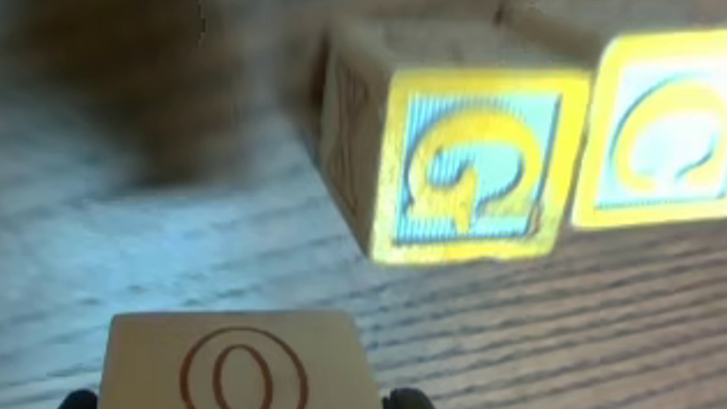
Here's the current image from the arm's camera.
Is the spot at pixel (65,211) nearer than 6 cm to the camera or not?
nope
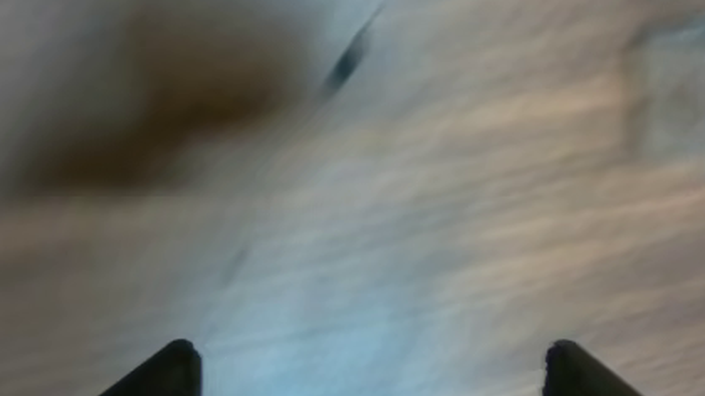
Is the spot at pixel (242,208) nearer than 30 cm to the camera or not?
yep
